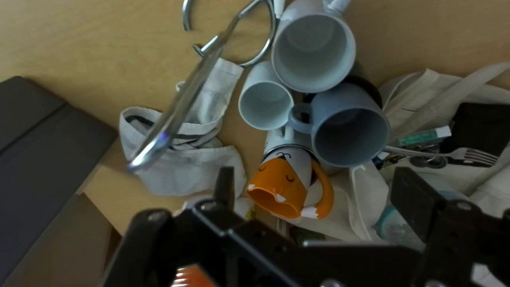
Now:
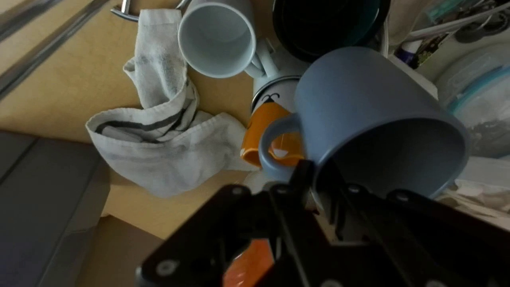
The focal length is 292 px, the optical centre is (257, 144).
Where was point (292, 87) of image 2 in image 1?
[301, 154]
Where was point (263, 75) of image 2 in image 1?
[281, 136]
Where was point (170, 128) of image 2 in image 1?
[187, 142]
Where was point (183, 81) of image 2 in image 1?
[220, 115]
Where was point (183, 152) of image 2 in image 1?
[187, 164]
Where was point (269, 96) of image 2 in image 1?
[283, 154]
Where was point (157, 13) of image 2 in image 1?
[227, 63]
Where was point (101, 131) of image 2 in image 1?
[130, 122]
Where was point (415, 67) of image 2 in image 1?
[379, 169]
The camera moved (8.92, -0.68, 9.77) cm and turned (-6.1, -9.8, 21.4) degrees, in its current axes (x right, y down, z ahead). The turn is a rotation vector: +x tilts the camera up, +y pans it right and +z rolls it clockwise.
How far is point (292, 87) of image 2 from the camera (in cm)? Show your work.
Same point in image 1: (301, 154)
Lens distortion: small
Corrected for the turn = (301, 154) rotated by (6.1, 9.8, -21.4) degrees = (348, 96)
Parallax in x = 348 − 292 = 56 px
Pixels from centre = 348 − 257 = 91 px
Depth = (focal length × move right − pixels from centre × move ahead) ÷ parallax = (292 × 8.92 − 91 × 9.77) ÷ 56 = (2604.64 − 889.07) ÷ 56 = 1715.57 ÷ 56 = 30.6 cm
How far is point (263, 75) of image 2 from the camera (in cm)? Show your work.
Same point in image 1: (281, 136)
Lens distortion: small
Corrected for the turn = (281, 136) rotated by (6.1, 9.8, -21.4) degrees = (321, 87)
Parallax in x = 321 − 263 = 58 px
Pixels from centre = 321 − 257 = 64 px
Depth = (focal length × move right − pixels from centre × move ahead) ÷ parallax = (292 × 8.92 − 64 × 9.77) ÷ 58 = (2604.64 − 625.28) ÷ 58 = 1979.36 ÷ 58 = 34.1 cm
